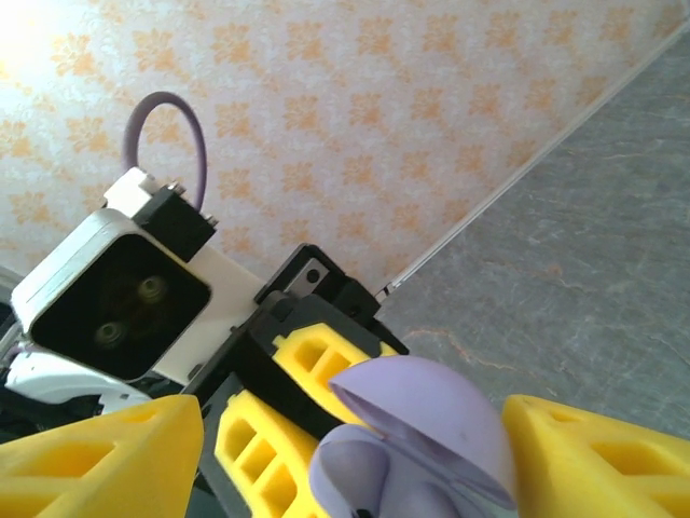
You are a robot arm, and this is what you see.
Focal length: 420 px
Give the range difference of pixel (528, 362) relative to pixel (280, 353). I need it in inches. Roughly is fine.
about 13 inches
How far are pixel (280, 353) and pixel (428, 409) from each other? I need it in inches. Roughly is fine.
about 3 inches
How far away from the viewer does the lavender charging case at (431, 416) sit? I need it in inches. Roughly is fine.
about 3 inches
Pixel (389, 178) is how far from the camera? I need it in inches. Roughly is fine.
about 27 inches
Compare the depth of pixel (304, 291) and pixel (426, 169); which is closer to the camera?
pixel (304, 291)
